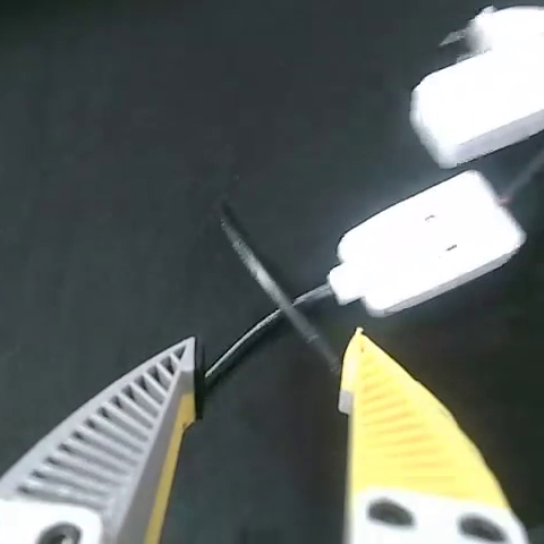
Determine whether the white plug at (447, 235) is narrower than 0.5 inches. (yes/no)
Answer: no
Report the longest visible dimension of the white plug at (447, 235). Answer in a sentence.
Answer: In real life, the white plug at (447, 235) is about 2.3 inches long.
